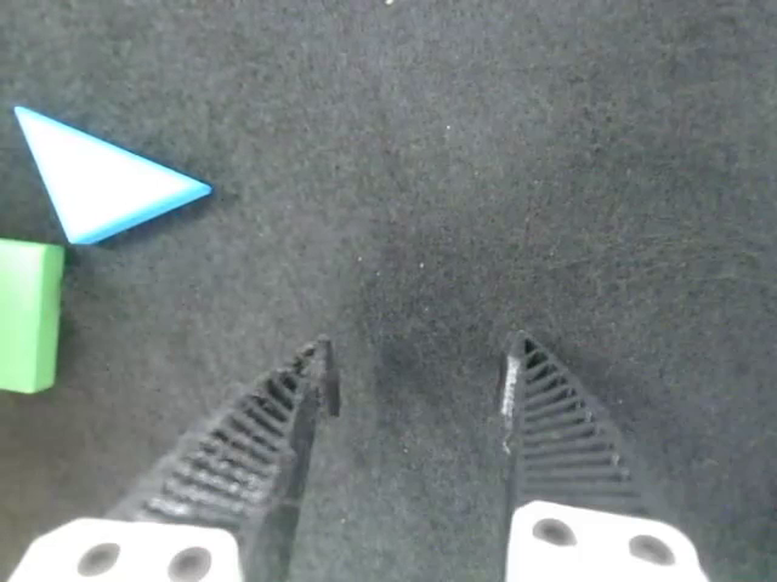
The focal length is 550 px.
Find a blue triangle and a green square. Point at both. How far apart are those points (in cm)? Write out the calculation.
Blue triangle: pixel (105, 188), depth ≈ 12.9 cm
Green square: pixel (27, 315), depth ≈ 13.5 cm
Offset in the image plane ≈ 3.7 cm
Depth offset = 13.5 − 12.9 = 0.6 cm
Straight-line distance = √(offset in the image plane² + depth offset²) = √(3.7² + 0.6²) = 3.7 cm
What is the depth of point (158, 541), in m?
0.073
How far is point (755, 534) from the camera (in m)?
0.131
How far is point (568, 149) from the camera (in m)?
0.129
